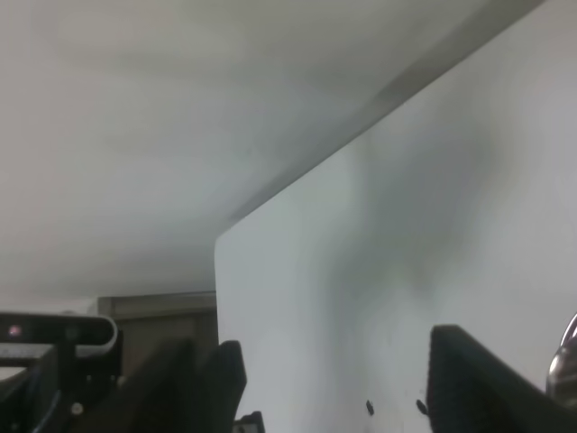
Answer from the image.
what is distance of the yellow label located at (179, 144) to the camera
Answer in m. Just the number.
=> not visible
